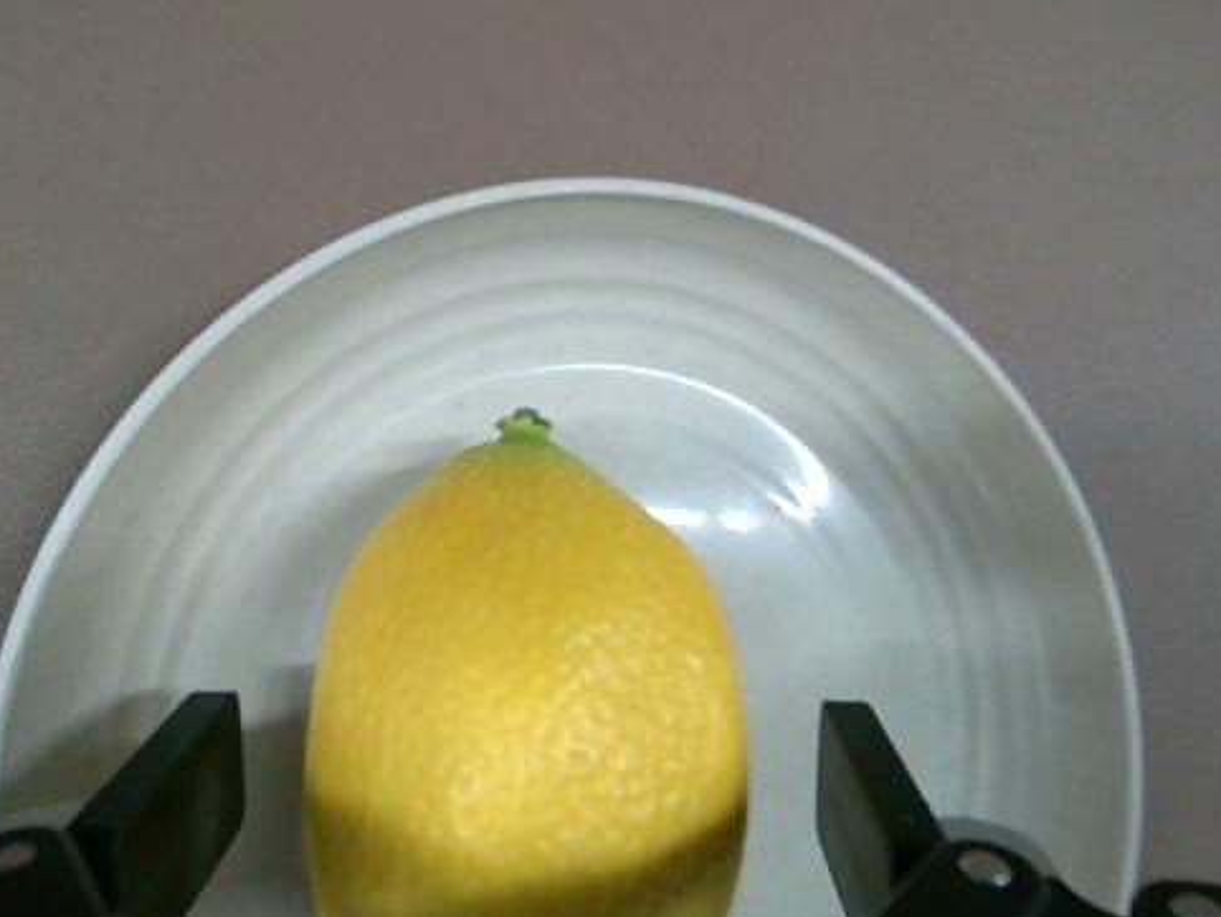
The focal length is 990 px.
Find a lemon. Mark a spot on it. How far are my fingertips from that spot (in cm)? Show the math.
Where the fingertips would meet: pixel (531, 746), depth ~ 16.4 cm
Lemon: pixel (528, 720), depth ~ 11.5 cm
Forward = object depth - fingertip depth = 11.5 - 16.4 = -4.9 cm
Right of the fingertips ~ 0.3 cm
Down from the fingertips ~ -2.2 cm
Total distance = sqrt(forward**2 + right**2 + down**2) = sqrt((-4.9)**2 + 0.3**2 + (-2.2)**2) = 5.4 cm
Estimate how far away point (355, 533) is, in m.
0.17
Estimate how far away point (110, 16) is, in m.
0.18
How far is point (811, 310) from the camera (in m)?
0.18
